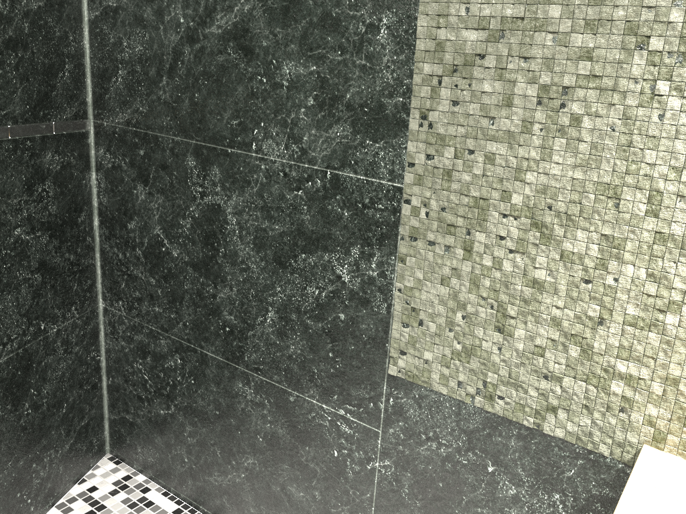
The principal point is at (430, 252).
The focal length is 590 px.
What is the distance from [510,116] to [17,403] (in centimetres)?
141

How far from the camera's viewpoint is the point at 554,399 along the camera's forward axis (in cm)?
106

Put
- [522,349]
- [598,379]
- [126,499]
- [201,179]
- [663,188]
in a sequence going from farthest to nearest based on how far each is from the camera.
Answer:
[126,499]
[201,179]
[522,349]
[598,379]
[663,188]

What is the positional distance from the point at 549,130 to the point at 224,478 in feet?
4.26

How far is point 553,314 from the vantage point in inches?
40.6

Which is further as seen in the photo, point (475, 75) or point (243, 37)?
point (243, 37)

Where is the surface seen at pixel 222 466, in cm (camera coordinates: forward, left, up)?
(161, 58, -59)

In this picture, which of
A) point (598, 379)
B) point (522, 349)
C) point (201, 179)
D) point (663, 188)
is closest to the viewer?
point (663, 188)

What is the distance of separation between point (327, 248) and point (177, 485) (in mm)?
1000

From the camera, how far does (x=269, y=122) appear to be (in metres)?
1.29

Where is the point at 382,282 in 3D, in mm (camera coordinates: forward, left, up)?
(1211, 101, -61)

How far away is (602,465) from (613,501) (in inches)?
2.7

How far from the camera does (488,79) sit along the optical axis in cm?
101

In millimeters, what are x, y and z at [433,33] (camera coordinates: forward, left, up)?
(1043, -6, 390)

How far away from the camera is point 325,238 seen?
1.27m

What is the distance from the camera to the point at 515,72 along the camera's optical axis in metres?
0.98

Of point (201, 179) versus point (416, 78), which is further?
point (201, 179)

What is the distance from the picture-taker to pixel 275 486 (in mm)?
1514

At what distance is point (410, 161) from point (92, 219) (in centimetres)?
110

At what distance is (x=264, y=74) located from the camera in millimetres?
1270

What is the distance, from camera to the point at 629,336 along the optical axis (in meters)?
0.97

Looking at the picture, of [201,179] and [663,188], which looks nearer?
[663,188]

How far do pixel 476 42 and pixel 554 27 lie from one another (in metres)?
0.14
